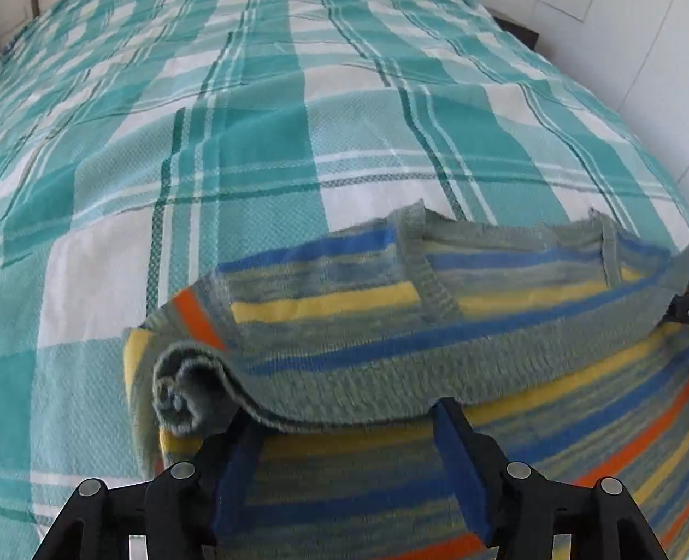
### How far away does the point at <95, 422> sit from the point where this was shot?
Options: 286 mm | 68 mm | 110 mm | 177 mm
110 mm

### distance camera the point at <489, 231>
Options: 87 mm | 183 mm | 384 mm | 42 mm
183 mm

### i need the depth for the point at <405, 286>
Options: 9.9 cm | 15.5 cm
15.5 cm

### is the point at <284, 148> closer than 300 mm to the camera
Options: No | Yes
Yes

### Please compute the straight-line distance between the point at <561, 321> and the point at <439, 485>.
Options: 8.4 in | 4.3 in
4.3 in

